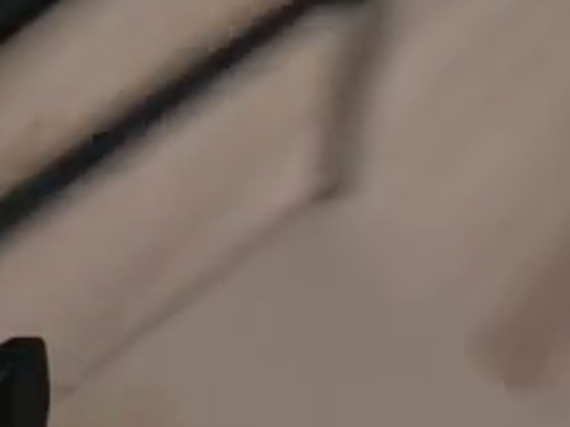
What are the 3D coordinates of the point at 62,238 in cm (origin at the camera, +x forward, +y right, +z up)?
(35.9, -9.4, -1.1)

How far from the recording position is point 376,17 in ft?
1.353

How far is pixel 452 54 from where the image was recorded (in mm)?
406

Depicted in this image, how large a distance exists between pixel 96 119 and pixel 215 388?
14.8cm

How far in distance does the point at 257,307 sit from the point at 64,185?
0.115 m

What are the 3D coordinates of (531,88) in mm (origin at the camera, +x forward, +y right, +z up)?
(401, 114, 58)

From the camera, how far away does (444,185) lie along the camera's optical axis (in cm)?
37.9

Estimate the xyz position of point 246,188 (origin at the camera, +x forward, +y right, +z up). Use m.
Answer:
(0.373, -0.017, 0.011)

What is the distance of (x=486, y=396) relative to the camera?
0.300 m

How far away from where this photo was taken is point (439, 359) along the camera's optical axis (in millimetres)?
304

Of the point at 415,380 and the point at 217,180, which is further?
the point at 217,180

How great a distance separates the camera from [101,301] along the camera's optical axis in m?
0.349

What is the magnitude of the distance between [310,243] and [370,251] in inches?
0.89

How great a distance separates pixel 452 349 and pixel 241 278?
0.080 meters

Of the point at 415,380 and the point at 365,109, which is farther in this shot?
the point at 365,109

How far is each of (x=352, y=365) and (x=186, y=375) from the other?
0.191ft

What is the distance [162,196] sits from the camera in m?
0.369

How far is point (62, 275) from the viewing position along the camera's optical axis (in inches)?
13.87

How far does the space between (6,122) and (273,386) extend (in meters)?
0.177

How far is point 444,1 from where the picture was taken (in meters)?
0.418
